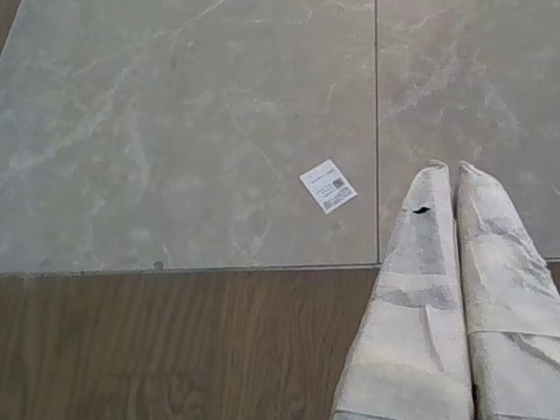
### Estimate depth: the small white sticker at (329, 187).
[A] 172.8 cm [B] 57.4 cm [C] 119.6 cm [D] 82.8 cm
[D] 82.8 cm

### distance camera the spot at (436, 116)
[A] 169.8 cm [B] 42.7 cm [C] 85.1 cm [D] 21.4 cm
[C] 85.1 cm

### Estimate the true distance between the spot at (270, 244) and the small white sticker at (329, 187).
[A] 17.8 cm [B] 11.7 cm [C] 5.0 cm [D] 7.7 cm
[B] 11.7 cm

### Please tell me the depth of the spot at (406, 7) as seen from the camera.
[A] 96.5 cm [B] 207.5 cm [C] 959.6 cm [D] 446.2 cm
[A] 96.5 cm

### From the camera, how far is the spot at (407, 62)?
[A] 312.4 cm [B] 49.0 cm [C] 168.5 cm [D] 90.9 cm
[D] 90.9 cm

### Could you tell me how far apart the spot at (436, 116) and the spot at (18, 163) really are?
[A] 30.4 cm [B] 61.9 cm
[B] 61.9 cm

